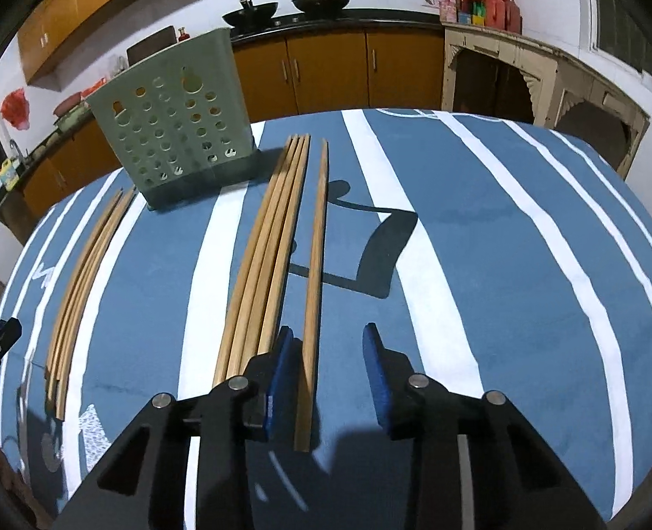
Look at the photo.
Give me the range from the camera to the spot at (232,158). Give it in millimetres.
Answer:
about 216 millimetres
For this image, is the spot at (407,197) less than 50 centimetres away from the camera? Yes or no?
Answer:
yes
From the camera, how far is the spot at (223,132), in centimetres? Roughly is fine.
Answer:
about 19 centimetres
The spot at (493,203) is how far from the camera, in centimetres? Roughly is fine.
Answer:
about 19 centimetres
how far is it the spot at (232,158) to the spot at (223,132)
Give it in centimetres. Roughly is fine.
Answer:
about 3 centimetres
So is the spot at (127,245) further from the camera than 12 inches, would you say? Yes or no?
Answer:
no
